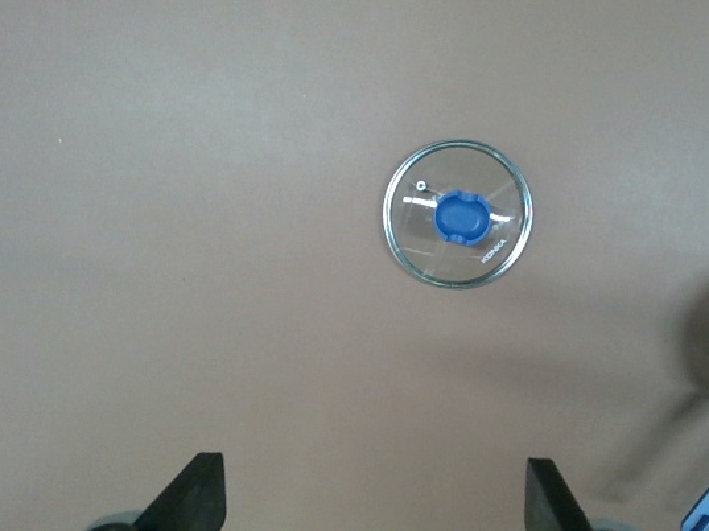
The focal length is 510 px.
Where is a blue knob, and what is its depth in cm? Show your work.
Pixel: (461, 218)
Edge pixels: (435, 211), (490, 224)
Size in pixels = √((490 - 435)² + (224 - 211)²) = 57 px
Actual size ≈ 6.1 cm
Distance from the camera = focal length × actual size / size in pixels = 510 × 6.1 / 57 = 54.6 cm
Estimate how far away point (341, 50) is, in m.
0.568
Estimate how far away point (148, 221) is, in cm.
60.3
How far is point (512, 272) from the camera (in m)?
0.616
